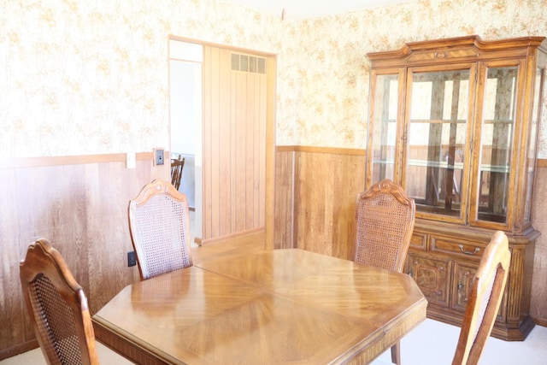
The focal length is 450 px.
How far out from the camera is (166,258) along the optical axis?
93.9 inches

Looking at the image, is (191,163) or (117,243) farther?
(191,163)

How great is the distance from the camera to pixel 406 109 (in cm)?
347

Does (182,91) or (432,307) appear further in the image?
(182,91)

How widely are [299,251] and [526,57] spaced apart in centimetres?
193

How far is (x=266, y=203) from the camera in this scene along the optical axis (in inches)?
182

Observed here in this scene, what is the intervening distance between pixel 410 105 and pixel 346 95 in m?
0.87

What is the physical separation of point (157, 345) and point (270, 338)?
361 mm

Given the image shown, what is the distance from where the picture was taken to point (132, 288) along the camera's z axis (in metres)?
1.95

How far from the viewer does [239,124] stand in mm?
4617

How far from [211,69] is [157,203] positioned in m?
2.22

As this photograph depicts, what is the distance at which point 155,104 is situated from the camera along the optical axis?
11.2ft

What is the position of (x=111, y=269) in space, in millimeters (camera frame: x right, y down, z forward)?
(-1166, 628, 3270)

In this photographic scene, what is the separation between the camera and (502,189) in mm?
3115

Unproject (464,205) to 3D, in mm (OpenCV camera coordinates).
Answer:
(1364, 165, 3242)

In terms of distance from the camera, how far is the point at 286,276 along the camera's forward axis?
213 centimetres

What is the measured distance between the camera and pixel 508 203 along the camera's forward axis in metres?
3.07

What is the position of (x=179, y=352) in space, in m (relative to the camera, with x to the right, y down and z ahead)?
(-0.29, 0.52, 1.39)

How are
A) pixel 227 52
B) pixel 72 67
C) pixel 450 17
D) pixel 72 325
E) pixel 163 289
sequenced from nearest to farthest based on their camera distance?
1. pixel 72 325
2. pixel 163 289
3. pixel 72 67
4. pixel 450 17
5. pixel 227 52

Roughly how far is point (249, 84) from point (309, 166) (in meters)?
1.03

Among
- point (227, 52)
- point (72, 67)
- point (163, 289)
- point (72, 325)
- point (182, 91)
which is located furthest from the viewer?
point (182, 91)

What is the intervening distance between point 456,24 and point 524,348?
239cm

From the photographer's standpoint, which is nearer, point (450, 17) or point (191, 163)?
point (450, 17)
